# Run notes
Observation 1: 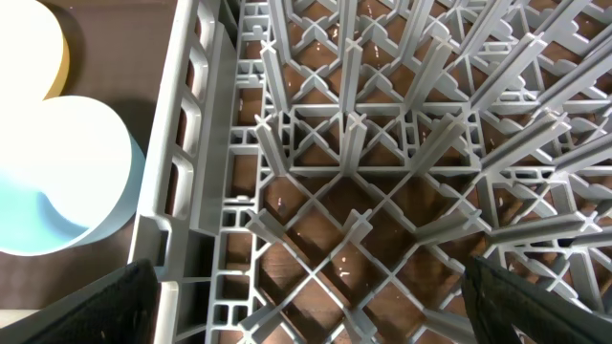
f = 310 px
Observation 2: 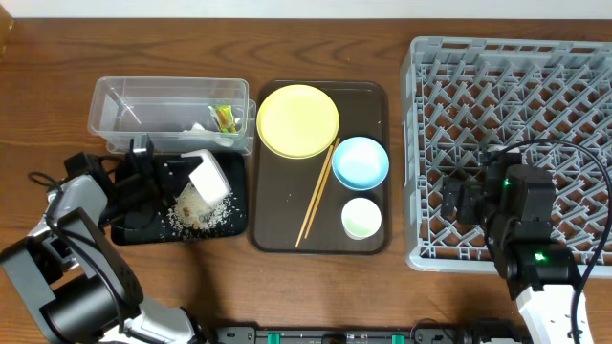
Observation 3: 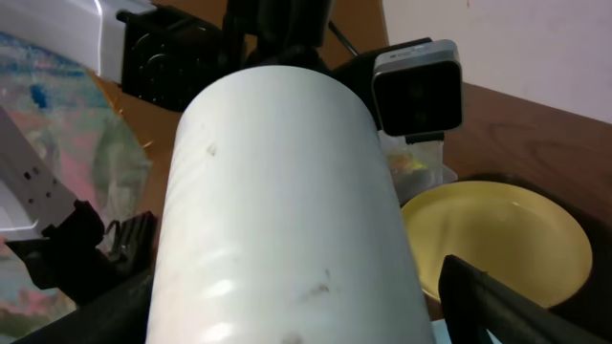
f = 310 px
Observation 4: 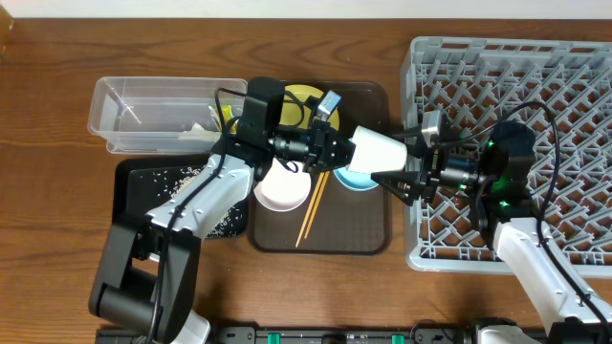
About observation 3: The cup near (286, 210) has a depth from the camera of six centimetres.
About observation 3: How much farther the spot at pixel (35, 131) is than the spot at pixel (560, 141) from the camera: fifty-one centimetres.
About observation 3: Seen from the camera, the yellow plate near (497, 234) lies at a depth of thirty-six centimetres.
